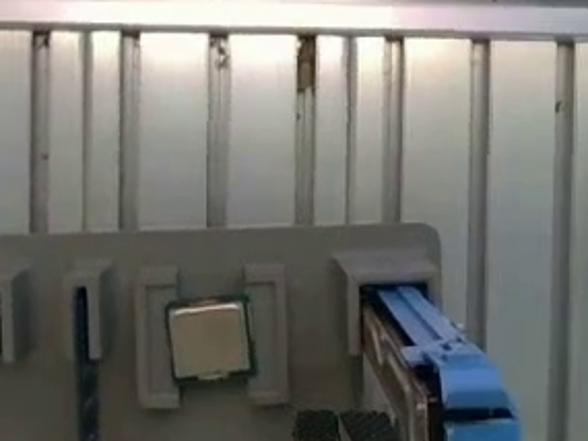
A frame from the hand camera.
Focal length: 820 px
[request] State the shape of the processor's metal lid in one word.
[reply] square
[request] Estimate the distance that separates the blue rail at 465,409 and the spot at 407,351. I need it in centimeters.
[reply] 3
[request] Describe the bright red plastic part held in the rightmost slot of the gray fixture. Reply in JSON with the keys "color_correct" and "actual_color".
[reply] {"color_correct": false, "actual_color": "blue"}
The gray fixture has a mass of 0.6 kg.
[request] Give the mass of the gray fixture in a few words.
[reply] 0.6 kg
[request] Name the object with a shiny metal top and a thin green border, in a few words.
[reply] a computer processor (CPU)
